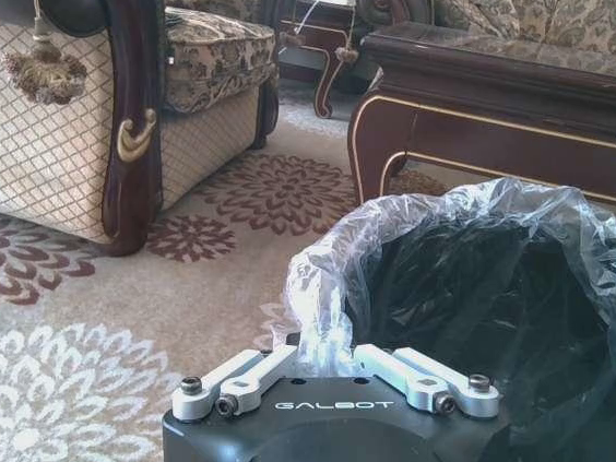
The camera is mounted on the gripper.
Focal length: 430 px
What's the depth of the spot at pixel (x=413, y=35) in this frame? Tell me briefly. Answer: Estimated at 0.865 m.
What's the depth of the spot at pixel (x=292, y=109) in this frame? Tell me briefly. Answer: Estimated at 2.156 m.
What's the depth of the spot at pixel (x=452, y=127) in this frame? Tell me briefly. Answer: Estimated at 0.787 m.
What's the depth of the spot at pixel (x=293, y=92) in this frame? Tell me briefly. Answer: Estimated at 2.481 m.
What's the depth of the spot at pixel (x=135, y=272) in this frame? Tell me briefly. Answer: Estimated at 0.888 m.
What's the depth of the spot at pixel (x=129, y=374) in this frame? Tell me briefly. Answer: Estimated at 0.667 m.
Tell me how far into the scene the spot at pixel (x=121, y=272) sits, measured from the camera. Tell me briefly. Answer: Roughly 0.881 m from the viewpoint.
Quick check: how far is the spot at pixel (x=413, y=35) from the spot at pixel (x=452, y=127)? Tell me briefly. Answer: About 0.222 m, straight-line.
